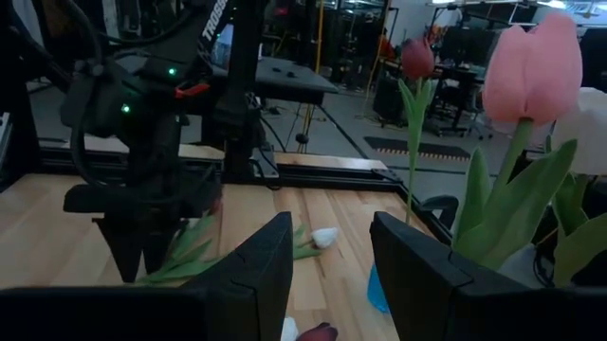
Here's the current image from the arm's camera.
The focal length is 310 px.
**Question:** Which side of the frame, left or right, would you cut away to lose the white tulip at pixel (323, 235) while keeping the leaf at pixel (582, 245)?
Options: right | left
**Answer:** left

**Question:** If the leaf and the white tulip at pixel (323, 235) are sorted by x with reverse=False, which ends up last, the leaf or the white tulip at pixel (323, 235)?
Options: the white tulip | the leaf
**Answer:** the leaf

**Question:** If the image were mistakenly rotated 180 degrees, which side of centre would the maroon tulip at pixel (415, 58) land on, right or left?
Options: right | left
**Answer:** left

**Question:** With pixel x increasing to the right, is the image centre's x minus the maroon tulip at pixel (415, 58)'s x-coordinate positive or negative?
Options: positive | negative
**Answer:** negative

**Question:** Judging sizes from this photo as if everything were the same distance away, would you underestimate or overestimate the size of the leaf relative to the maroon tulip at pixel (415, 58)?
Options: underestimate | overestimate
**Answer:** overestimate

